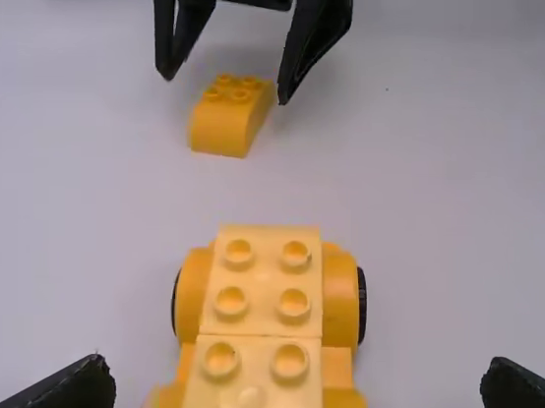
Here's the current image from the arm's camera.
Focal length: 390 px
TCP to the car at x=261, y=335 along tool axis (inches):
0.3
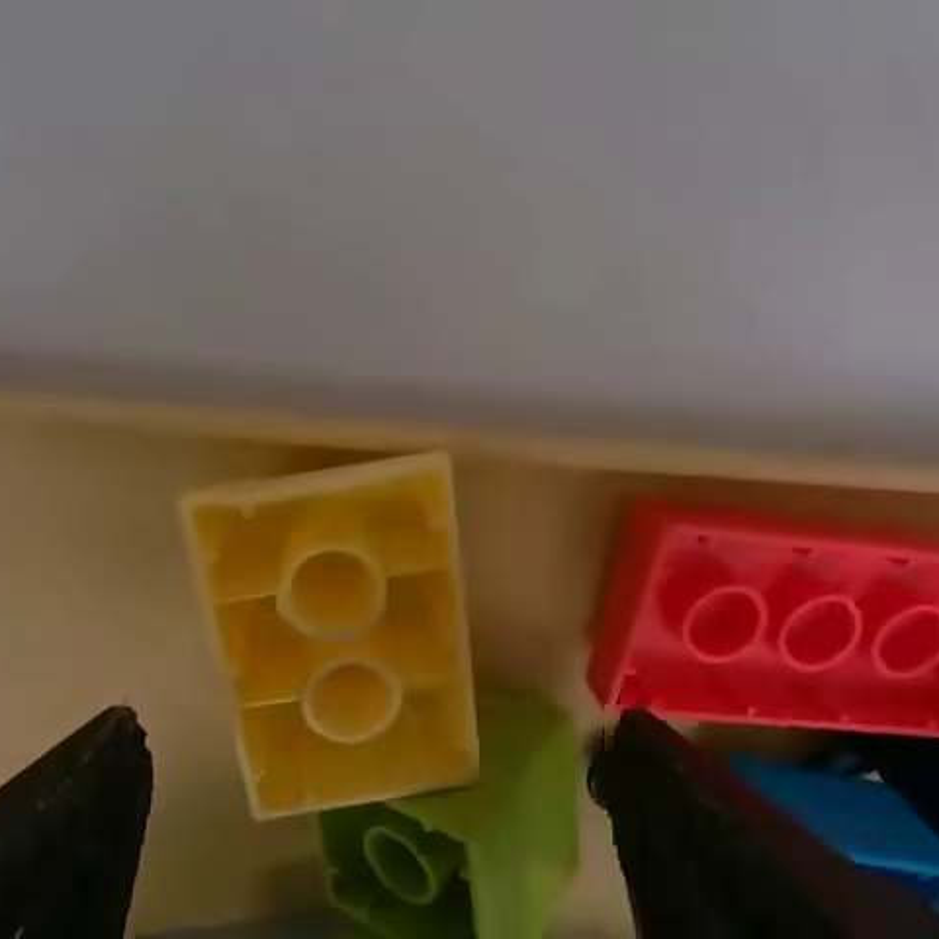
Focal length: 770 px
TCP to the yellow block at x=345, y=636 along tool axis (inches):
0.3
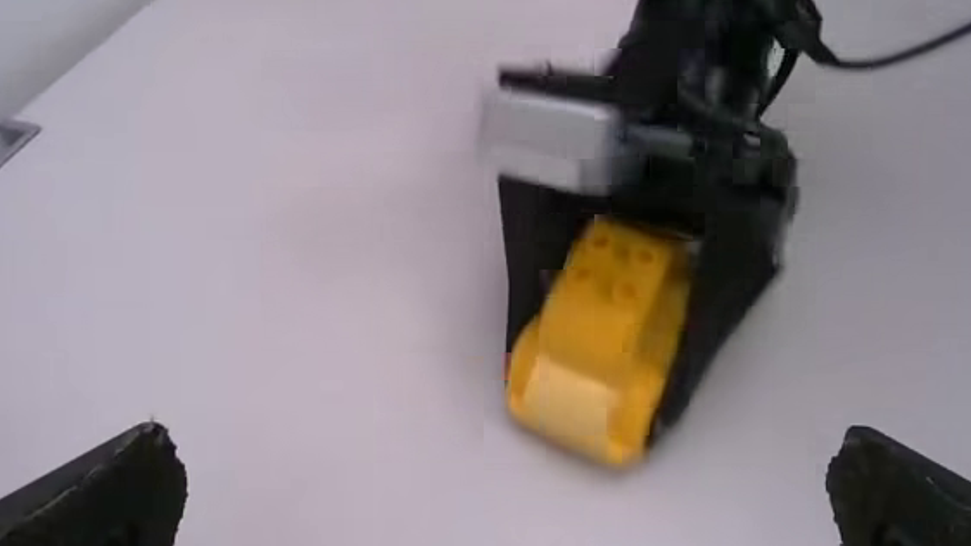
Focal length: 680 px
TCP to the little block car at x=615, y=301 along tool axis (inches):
5.1
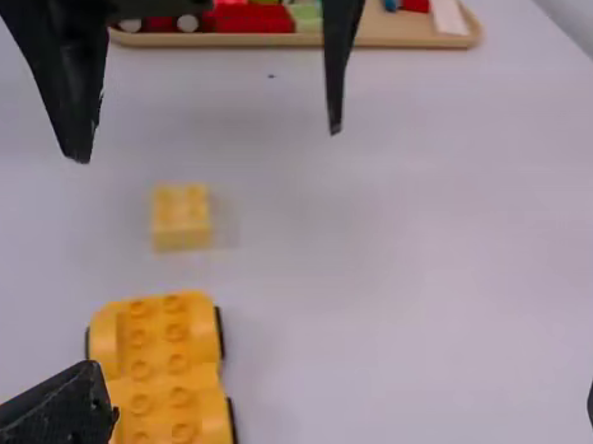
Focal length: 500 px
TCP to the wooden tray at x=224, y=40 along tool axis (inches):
15.4
